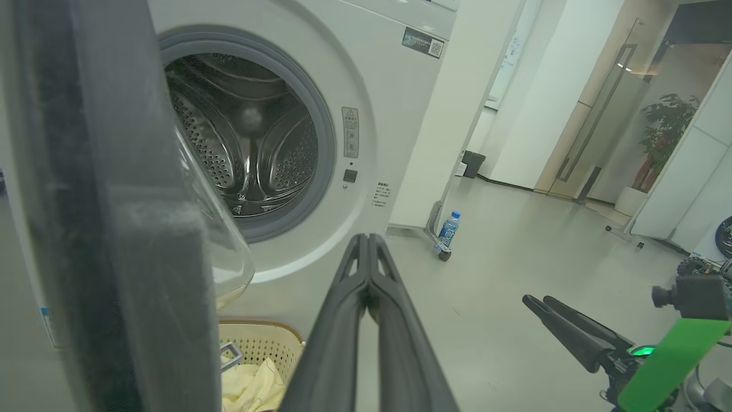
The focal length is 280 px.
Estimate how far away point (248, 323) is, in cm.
54.8
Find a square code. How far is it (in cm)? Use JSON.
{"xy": [436, 48], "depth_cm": 40.9}
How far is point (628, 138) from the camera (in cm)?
335.1
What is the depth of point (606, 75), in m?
2.95
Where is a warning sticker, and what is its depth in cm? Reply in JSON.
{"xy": [350, 133], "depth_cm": 45.1}
